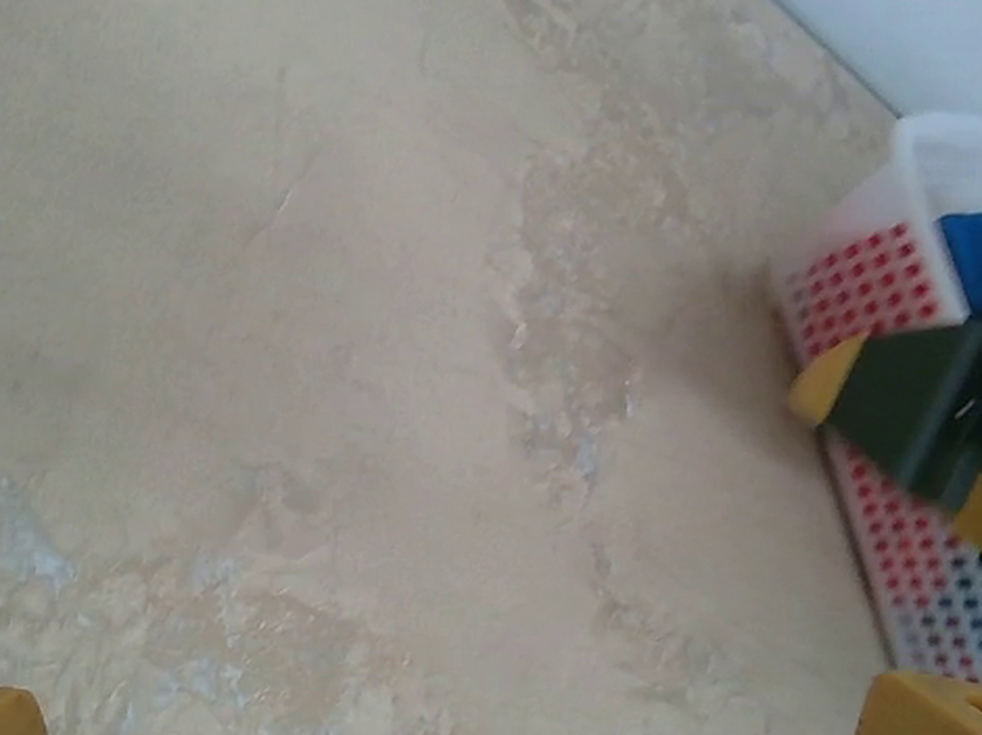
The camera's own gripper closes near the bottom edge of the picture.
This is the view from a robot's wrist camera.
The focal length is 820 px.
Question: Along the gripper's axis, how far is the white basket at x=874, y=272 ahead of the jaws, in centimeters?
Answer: Approximately 34.8 centimeters.

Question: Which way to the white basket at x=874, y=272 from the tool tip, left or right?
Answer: Right, as far as I can tell.

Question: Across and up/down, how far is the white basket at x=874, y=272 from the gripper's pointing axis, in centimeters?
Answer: The gripper should go 22.6 centimeters to the right and 4.5 centimeters down.

